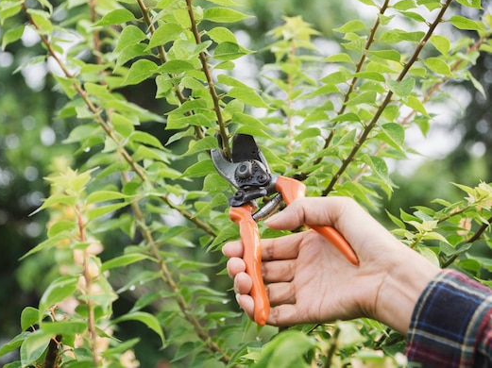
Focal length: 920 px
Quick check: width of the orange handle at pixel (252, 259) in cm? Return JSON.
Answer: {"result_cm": 1.7}
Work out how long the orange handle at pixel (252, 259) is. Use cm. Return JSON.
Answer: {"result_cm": 11.3}
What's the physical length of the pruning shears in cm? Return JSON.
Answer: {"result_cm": 18.5}
